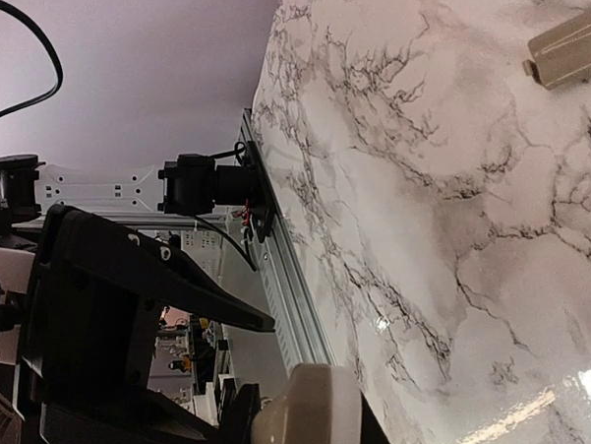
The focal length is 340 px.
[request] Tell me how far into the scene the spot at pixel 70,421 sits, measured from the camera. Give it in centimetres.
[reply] 9 centimetres
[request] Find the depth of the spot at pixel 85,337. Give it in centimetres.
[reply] 12 centimetres
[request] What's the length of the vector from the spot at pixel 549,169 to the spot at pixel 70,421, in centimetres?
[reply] 21 centimetres
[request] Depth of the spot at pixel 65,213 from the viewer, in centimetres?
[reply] 12 centimetres
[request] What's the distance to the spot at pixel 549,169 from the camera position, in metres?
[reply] 0.11 metres
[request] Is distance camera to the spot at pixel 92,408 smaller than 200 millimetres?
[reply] yes
